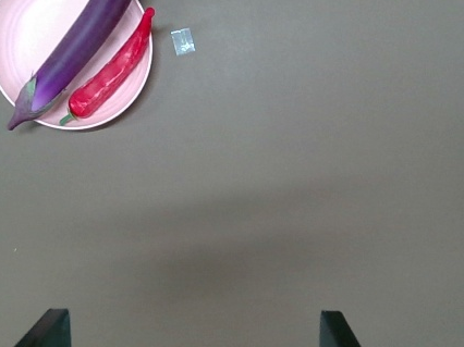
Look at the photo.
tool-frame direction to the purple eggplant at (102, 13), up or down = up
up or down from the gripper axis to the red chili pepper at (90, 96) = up
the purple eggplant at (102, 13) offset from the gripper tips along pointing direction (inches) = 13
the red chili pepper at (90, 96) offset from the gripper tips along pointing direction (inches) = 14
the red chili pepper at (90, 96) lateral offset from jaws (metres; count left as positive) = 0.15
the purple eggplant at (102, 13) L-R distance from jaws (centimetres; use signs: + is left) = 12
